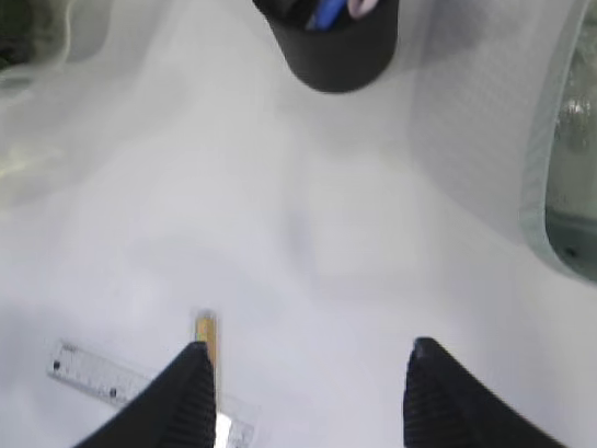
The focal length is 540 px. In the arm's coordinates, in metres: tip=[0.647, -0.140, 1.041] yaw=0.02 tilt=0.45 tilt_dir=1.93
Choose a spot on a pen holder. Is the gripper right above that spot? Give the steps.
Pen holder: pixel (342, 59)
Where the gripper would land: (356, 276)
Offset right in the image: about -0.005 m
Offset up in the image: about 0.128 m
Image right, in the arm's axes = (cos(yaw), sin(yaw)) = (cos(0.02), sin(0.02)) = (1.000, 0.020)
Image up, in the arm's axes = (-sin(yaw), cos(yaw)) = (-0.020, 1.000)
Move = offset right * image right + offset up * image up = -0.005 * (1.000, 0.020) + 0.128 * (-0.020, 1.000) = (-0.008, 0.128) m
Target = tip + move = (0.647, -0.140) + (-0.008, 0.128) = (0.639, -0.012) m
Length of the move = sqrt((-0.008)^2 + 0.128^2) = 0.128 m
Lined up (within 0.02 m)? 0.128 >= 0.02, so no
